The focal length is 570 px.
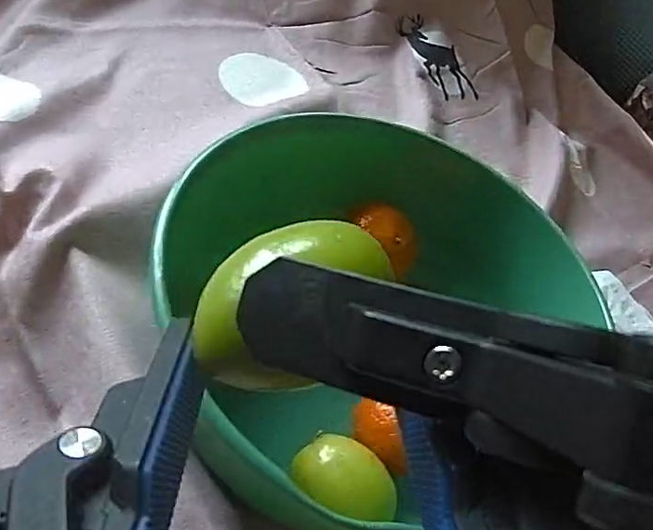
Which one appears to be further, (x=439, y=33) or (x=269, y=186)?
(x=439, y=33)

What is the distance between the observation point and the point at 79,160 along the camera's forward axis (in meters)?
0.27

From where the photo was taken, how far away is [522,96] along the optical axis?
0.54 metres

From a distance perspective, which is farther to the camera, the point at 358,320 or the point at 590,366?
the point at 358,320

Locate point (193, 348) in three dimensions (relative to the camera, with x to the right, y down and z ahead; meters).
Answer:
(-0.025, 0.016, 0.107)

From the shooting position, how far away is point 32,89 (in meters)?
0.29

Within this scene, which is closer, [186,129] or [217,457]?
[217,457]

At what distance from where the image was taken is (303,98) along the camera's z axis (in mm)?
383

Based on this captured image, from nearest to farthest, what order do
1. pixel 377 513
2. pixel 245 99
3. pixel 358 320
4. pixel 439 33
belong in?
pixel 358 320 → pixel 377 513 → pixel 245 99 → pixel 439 33

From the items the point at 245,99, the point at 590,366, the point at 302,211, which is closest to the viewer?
the point at 590,366

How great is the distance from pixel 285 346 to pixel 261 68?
35.5 centimetres

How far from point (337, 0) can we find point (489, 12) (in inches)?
6.54

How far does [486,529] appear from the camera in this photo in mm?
70

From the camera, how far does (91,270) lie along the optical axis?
226mm

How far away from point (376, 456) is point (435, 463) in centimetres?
14.8

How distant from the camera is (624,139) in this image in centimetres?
56.2

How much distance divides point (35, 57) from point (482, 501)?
368 mm

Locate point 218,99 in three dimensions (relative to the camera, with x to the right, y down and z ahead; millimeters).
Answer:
(-73, -111, 368)

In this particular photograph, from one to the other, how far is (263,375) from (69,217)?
0.543 ft

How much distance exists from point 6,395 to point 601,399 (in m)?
0.23

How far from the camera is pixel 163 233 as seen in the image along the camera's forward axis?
0.627 ft

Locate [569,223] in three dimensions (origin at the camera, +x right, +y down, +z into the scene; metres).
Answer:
(0.200, -0.030, 0.440)

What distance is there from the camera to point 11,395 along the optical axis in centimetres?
20.6
